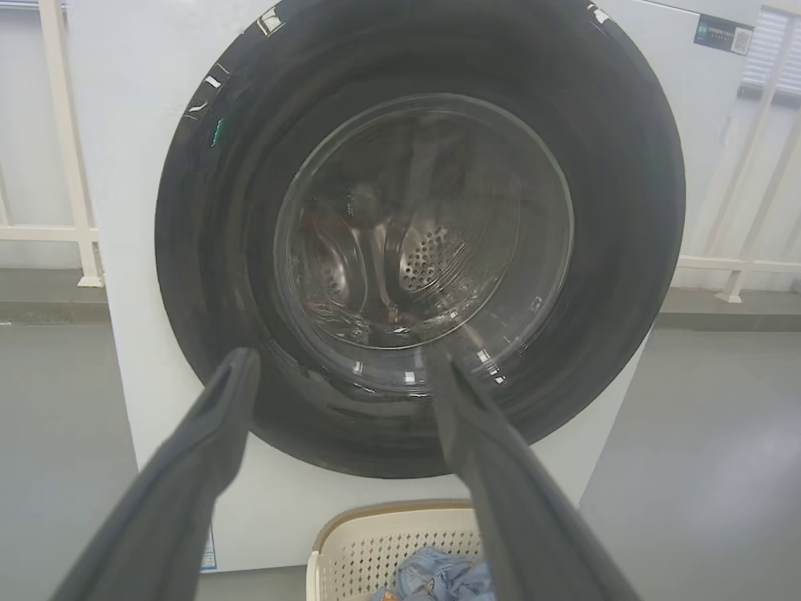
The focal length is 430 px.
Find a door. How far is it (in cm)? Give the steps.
Location: (632, 194)
Opposite edges: (155, 228), (682, 228)
Apparent size = 682 - 155 = 527 px
True size ≈ 46.7 cm
Distance = focal length · true size / apparent size = 430 · 46.7 / 527 = 38.1 cm
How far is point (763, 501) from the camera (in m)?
0.78
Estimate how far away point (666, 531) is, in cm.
70.6
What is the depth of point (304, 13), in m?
0.29
